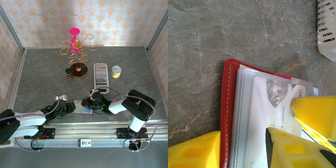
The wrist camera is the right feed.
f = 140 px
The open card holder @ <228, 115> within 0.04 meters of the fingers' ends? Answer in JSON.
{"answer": true}
